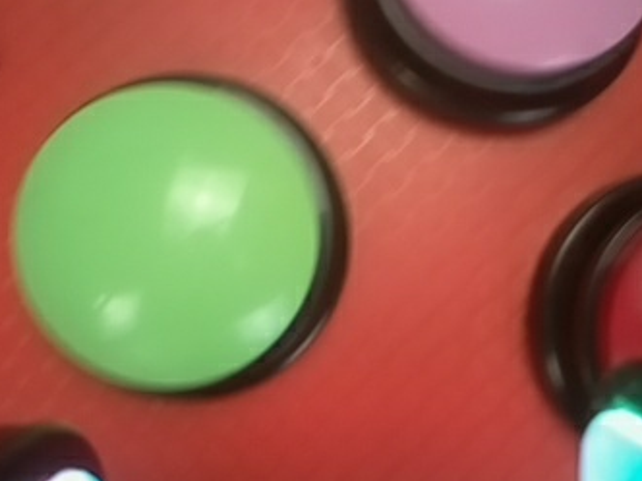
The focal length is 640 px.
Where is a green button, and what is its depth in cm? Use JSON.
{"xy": [176, 213], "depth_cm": 14.0}
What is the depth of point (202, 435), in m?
0.172
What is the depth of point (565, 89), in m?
0.160
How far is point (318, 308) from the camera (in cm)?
15.6
